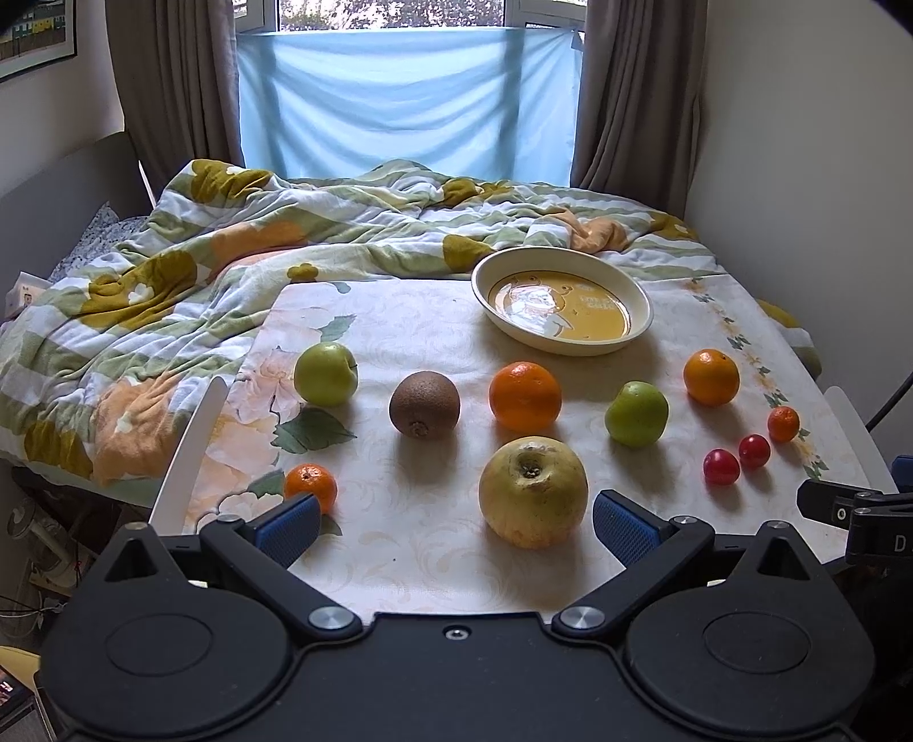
- Judging by the image, how wide do you think the kiwi is, in m?
= 0.053
- What's the actual width across the big yellow pear-like fruit at (534, 493), in m?
= 0.067
- nearer the camera? the big yellow pear-like fruit at (534, 493) or the kiwi
= big yellow pear-like fruit
